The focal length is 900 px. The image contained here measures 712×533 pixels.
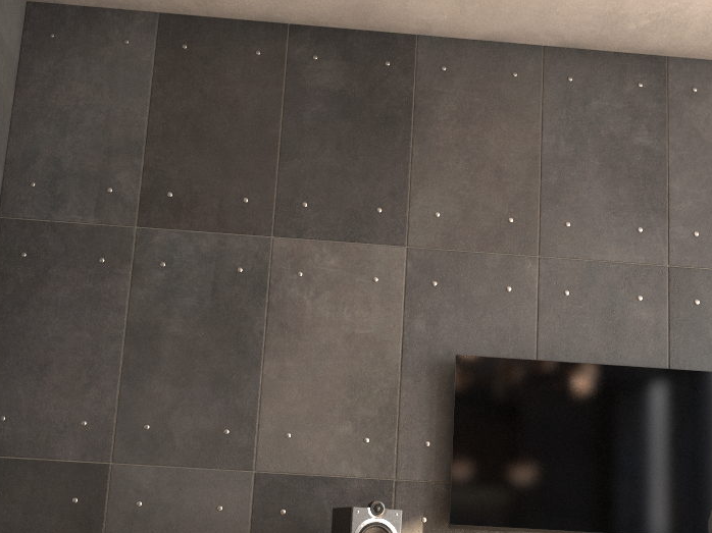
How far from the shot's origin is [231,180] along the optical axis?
403 centimetres

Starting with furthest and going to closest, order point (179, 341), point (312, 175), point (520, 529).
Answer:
1. point (312, 175)
2. point (179, 341)
3. point (520, 529)

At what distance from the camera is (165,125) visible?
4095 mm

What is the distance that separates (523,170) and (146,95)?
67.2 inches

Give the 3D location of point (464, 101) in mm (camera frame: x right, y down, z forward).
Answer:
(493, -740, 4196)

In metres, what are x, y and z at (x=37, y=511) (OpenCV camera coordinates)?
(-1.29, 0.98, 3.57)

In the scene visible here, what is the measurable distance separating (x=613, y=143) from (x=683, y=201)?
41cm

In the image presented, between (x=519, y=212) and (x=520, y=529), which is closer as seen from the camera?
(x=520, y=529)

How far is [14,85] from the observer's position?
4.11m

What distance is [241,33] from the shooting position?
424 centimetres

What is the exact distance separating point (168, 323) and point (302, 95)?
3.91 ft

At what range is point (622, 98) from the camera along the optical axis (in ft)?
13.9

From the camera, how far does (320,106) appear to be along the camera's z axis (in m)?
4.16

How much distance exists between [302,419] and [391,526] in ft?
2.40

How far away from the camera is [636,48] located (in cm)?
427

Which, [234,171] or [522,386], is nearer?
[522,386]

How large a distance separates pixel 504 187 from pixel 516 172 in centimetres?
9

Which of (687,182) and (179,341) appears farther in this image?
(687,182)

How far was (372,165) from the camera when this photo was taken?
4.08 m

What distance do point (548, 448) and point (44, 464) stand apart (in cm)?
207

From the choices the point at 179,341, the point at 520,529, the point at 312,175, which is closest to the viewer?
the point at 520,529

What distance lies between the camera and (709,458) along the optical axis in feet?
12.0

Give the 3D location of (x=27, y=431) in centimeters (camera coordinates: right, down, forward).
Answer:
(-135, 68, 367)
